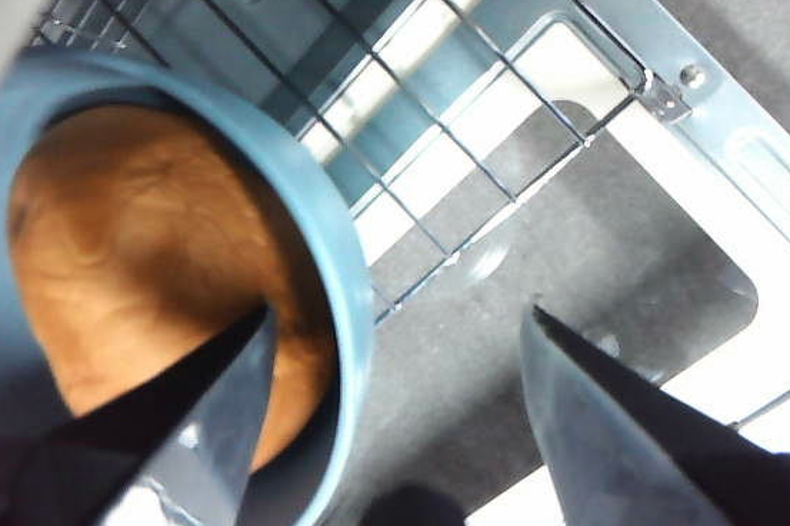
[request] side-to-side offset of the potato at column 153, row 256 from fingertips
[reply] 2.0 in to the left, approximately.
